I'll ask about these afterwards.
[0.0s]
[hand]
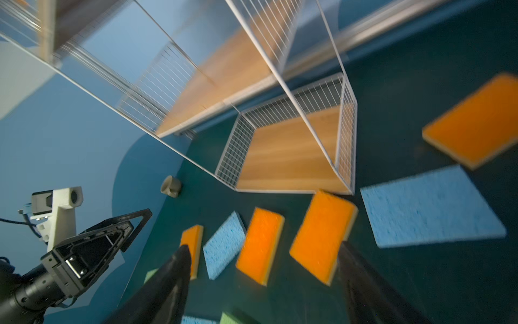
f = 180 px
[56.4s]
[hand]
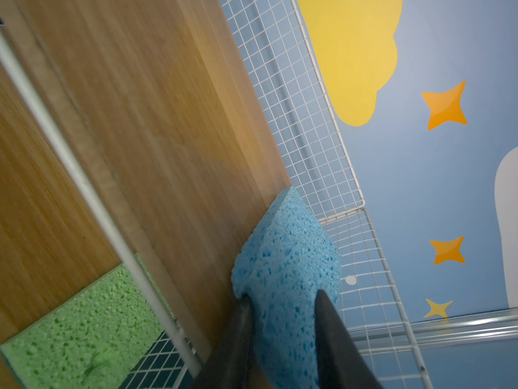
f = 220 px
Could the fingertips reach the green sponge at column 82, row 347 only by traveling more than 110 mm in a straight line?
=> Yes.
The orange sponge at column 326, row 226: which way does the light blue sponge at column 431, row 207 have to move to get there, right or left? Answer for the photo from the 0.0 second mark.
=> Left.
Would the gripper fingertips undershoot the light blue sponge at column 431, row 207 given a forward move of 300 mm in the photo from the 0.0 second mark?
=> No.
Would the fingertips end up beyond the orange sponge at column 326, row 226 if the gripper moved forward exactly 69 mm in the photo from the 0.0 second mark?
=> No.
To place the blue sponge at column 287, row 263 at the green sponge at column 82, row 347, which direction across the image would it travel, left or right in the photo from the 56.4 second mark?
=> Left.
